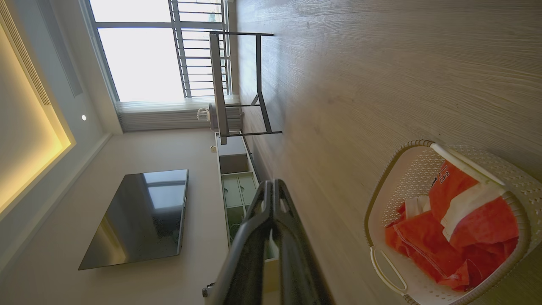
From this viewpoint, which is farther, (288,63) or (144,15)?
(144,15)

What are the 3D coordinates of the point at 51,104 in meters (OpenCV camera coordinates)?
(-2.312, -0.495, 2.097)

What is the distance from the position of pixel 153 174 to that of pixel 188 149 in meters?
0.733

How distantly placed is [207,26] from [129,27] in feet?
3.472

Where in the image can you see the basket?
(396, 160)

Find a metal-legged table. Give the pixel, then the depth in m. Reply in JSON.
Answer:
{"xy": [218, 84], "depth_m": 1.309}

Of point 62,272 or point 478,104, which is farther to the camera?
point 62,272

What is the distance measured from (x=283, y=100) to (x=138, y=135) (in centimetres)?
274.6

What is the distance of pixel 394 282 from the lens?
16.84 inches

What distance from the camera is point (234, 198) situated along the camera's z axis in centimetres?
176.5

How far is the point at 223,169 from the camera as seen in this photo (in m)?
2.316

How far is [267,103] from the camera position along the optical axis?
6.413 ft

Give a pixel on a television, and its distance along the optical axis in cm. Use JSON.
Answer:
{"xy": [140, 216], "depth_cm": 176.3}

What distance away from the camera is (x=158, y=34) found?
9.681 feet

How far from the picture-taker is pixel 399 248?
450 mm

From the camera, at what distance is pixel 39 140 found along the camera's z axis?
203.7 centimetres

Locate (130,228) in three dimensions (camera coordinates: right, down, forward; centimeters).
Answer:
(-112.5, 62.2, 164.6)

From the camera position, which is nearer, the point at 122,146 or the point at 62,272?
the point at 62,272

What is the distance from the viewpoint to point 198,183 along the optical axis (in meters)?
2.328

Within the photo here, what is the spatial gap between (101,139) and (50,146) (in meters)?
0.849
